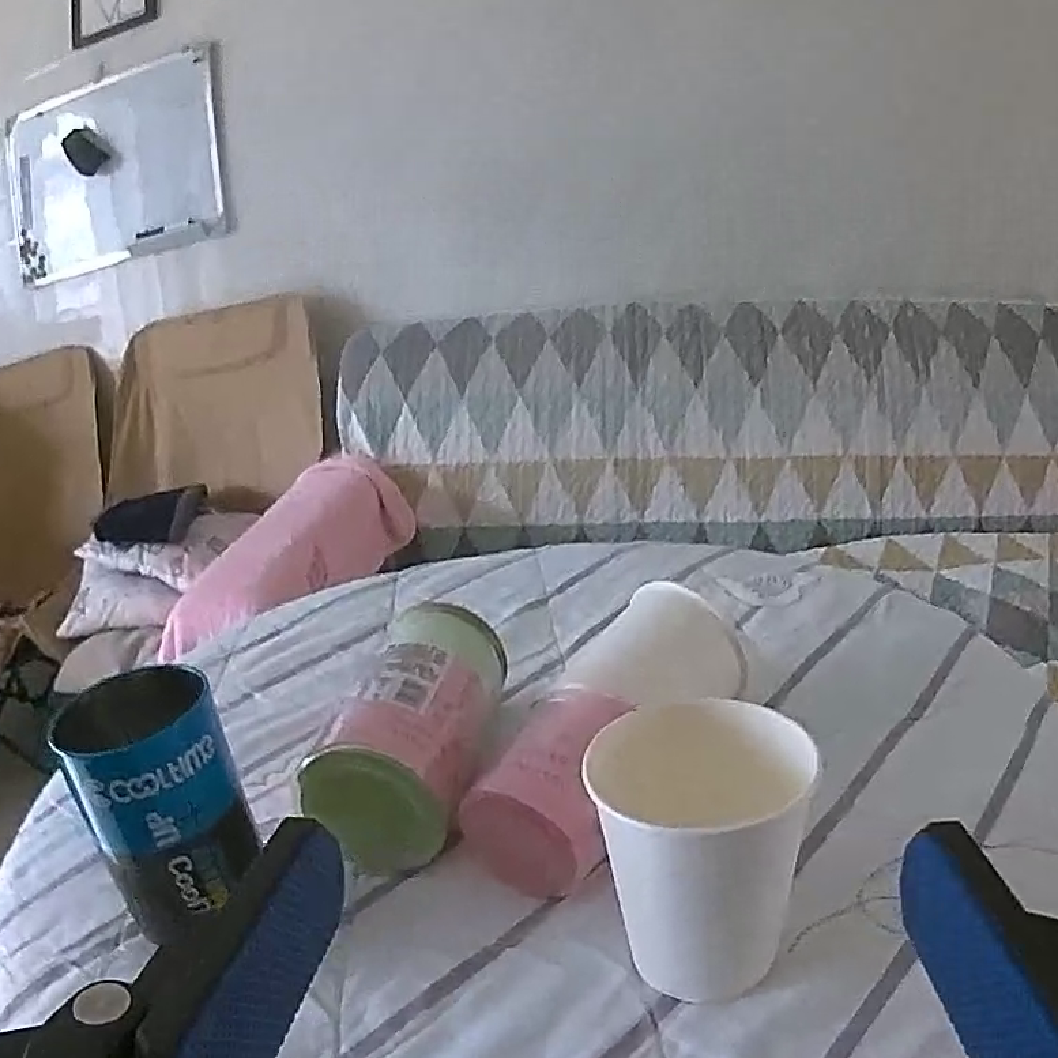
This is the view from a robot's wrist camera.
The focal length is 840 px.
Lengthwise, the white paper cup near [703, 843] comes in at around 10 cm.
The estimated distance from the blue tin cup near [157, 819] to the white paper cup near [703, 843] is 18 cm.
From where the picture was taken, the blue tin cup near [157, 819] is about 25 cm away.
